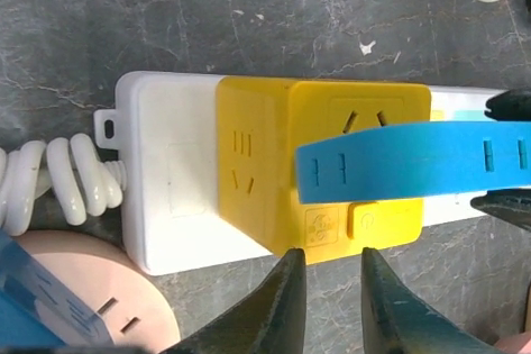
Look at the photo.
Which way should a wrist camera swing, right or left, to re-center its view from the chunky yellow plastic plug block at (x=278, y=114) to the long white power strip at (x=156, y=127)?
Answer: left
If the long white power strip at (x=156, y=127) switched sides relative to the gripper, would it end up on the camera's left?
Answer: no
